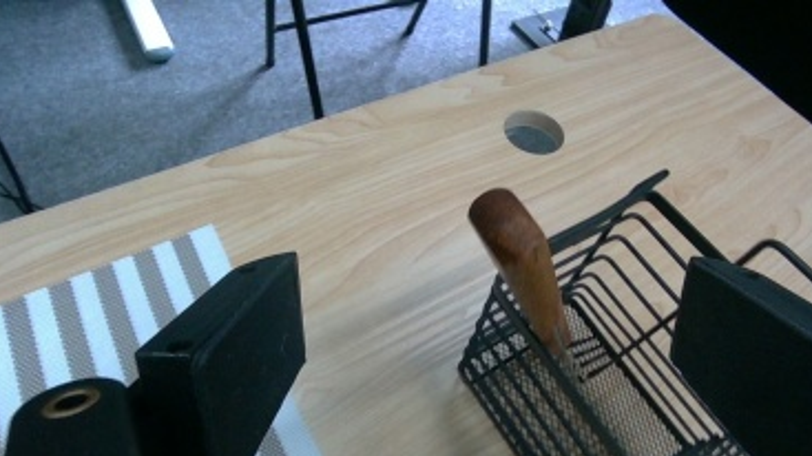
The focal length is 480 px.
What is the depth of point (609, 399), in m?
0.28
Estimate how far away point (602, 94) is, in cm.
42.2
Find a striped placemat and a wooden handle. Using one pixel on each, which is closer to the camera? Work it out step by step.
Striped placemat: pixel (65, 335), depth ≈ 26.0 cm
Wooden handle: pixel (507, 229), depth ≈ 8.9 cm
Comparison: 8.9 < 26.0
Answer: wooden handle
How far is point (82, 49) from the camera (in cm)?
122.2
